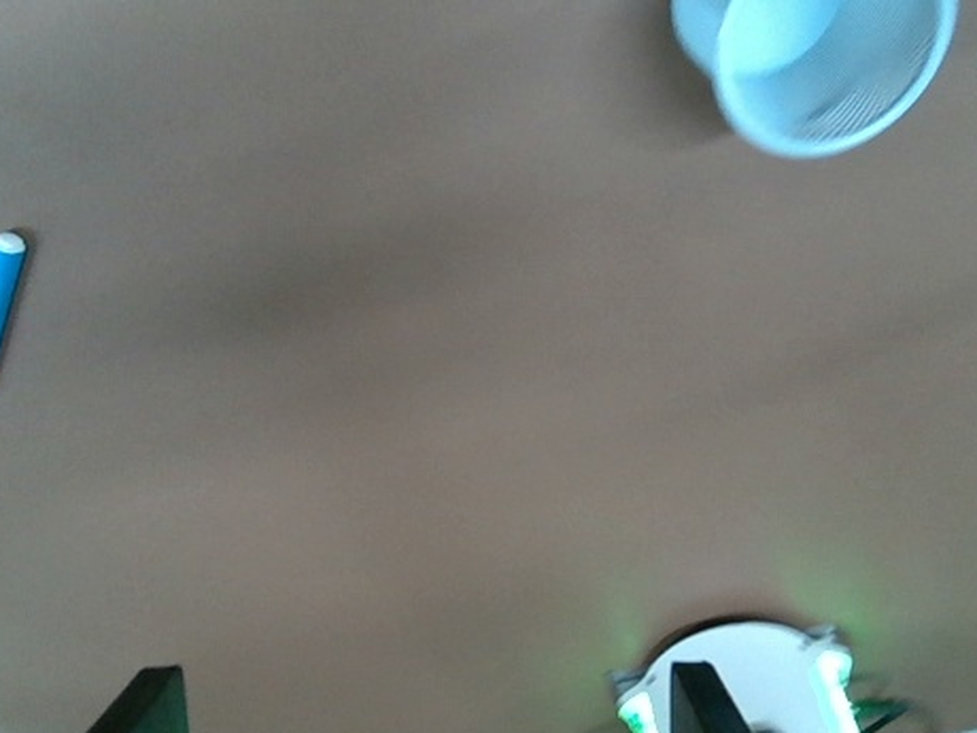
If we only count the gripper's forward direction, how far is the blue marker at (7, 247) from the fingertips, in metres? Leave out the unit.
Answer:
0.297
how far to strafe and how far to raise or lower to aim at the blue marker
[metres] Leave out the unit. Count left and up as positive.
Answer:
0.246, 0.097
